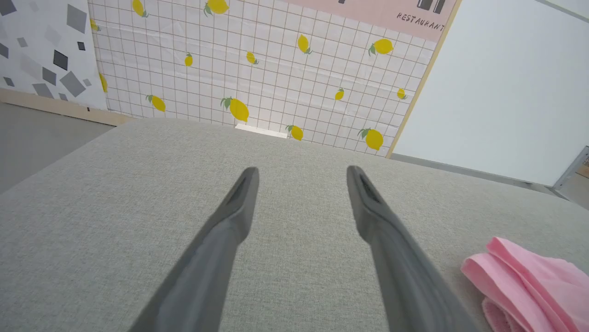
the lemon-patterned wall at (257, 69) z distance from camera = 0.86m
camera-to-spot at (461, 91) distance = 1.02m
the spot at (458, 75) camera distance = 0.99m
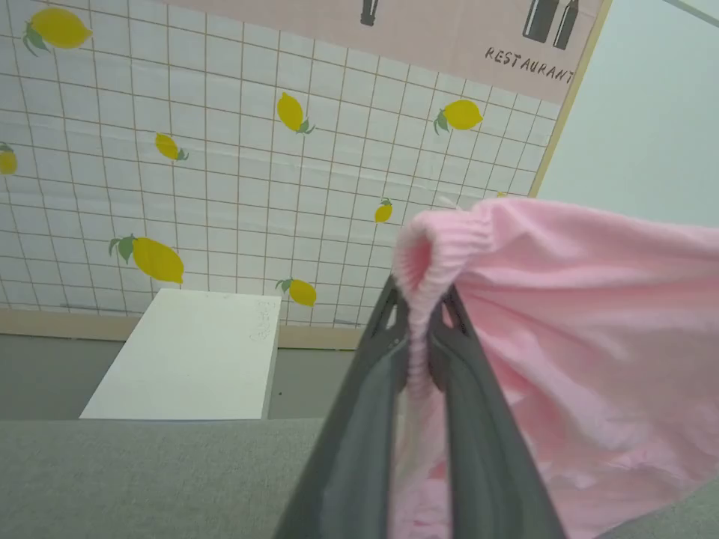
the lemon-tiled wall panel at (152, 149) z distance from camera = 0.60m
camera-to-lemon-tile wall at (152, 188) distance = 0.63m
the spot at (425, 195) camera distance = 0.68m
